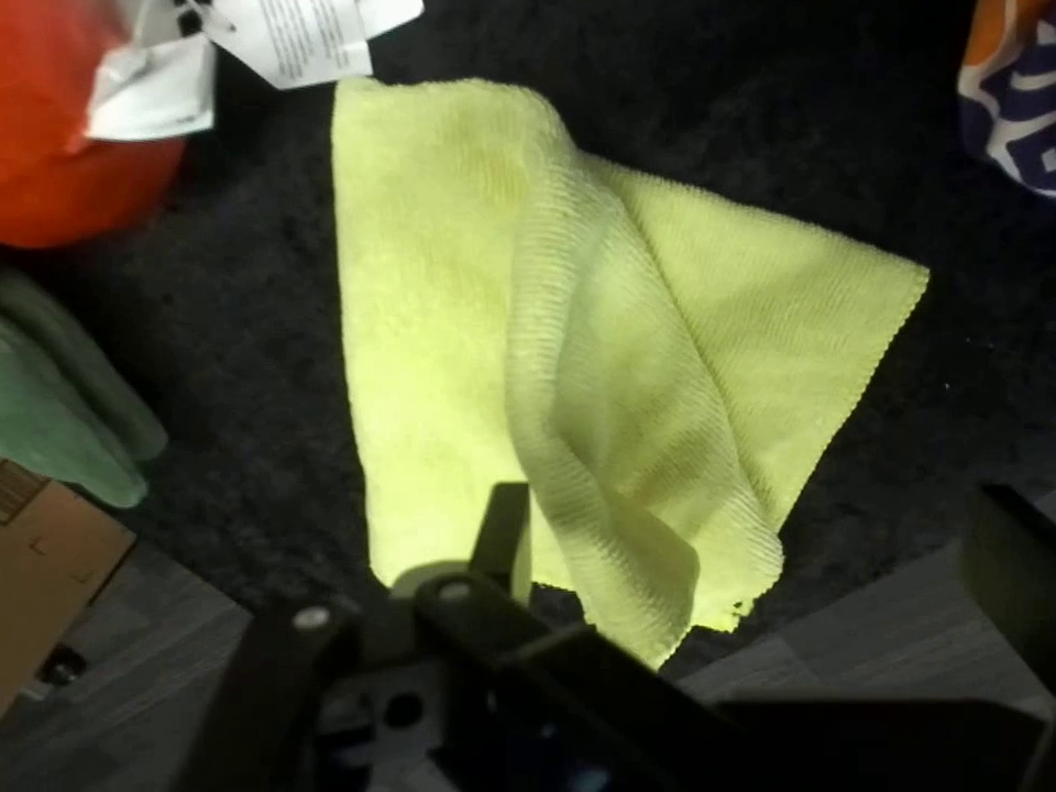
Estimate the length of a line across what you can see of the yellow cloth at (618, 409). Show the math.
Real size ≈ 15.7 cm
Edge pixels: (341, 285), (798, 491)
Apparent size = √((798 - 341)² + (491 - 285)²) = 501 px
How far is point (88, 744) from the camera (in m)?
2.05
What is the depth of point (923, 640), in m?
1.44
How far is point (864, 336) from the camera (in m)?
0.23
